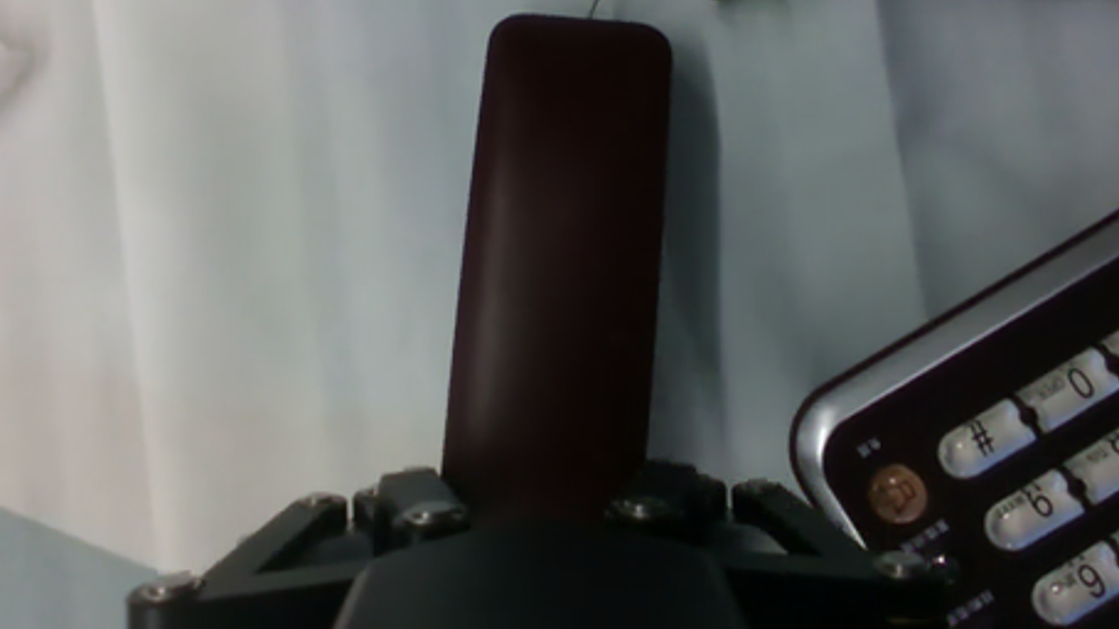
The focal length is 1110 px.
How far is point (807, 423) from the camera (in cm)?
26.1
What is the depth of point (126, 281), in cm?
28.9
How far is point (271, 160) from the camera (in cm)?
29.2
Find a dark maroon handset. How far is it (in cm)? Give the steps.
Position in the image: (559, 288)
Edge pixels: (462, 265), (658, 283)
Size in pixels = √((658 − 462)² + (283 − 265)²) = 197 px
Real size ≈ 4.6 cm
Distance from the camera = focal length × real size ÷ size in pixels = 1110 × 4.6 ÷ 197 = 25.9 cm
